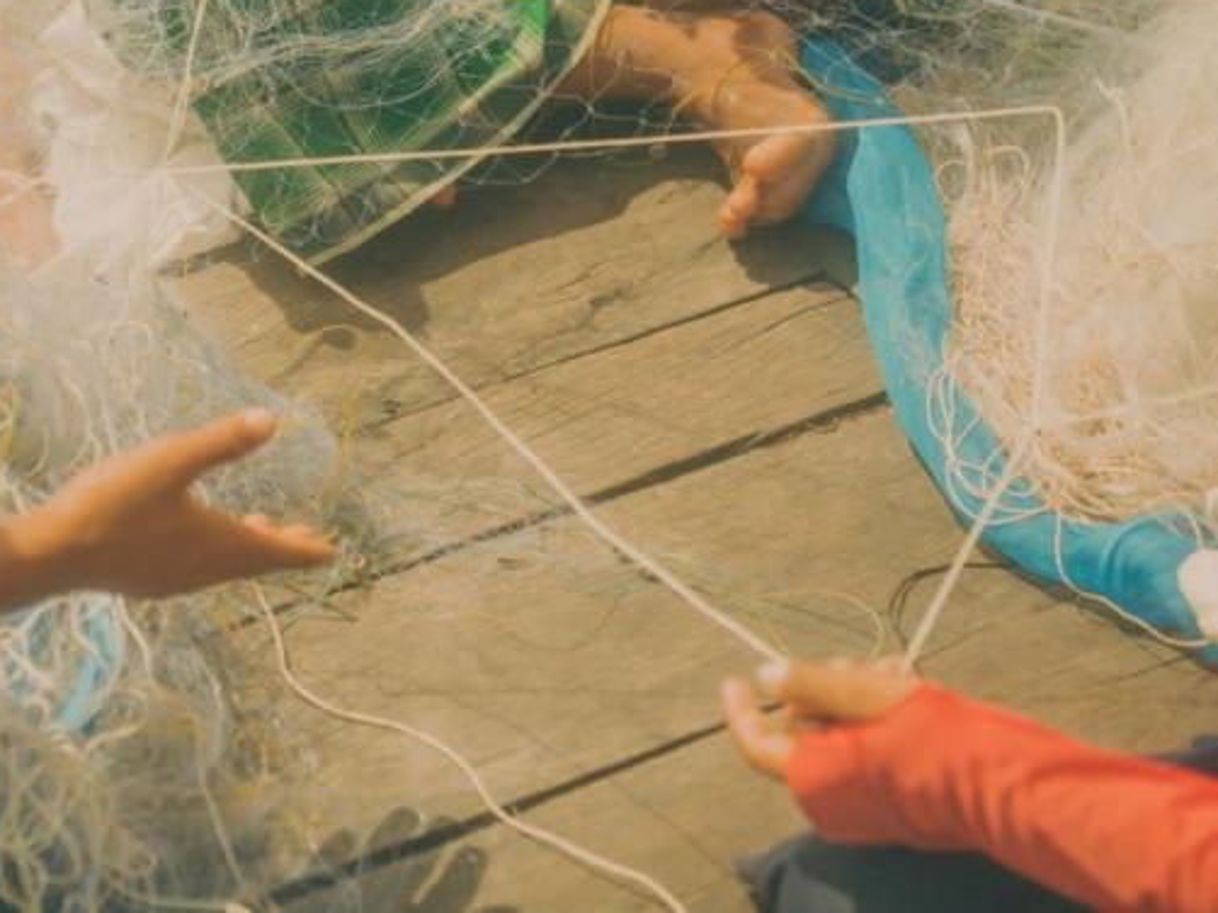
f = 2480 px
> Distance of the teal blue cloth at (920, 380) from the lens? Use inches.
61.0
